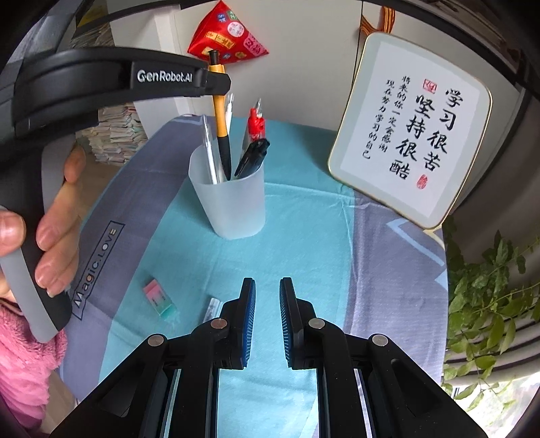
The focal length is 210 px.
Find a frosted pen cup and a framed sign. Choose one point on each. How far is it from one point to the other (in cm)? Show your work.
Frosted pen cup: pixel (233, 204), depth ≈ 19.2 cm
Framed sign: pixel (415, 120), depth ≈ 18.7 cm
Offset across the image ≈ 24.7 cm
Depth offset = 19.2 − 18.7 = 0.5 cm
Distance = √(offset across the image² + depth offset²) = √(24.7² + 0.5²) = 24.7 cm
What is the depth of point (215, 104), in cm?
14.0
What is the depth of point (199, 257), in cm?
23.2
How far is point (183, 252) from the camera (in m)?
0.235
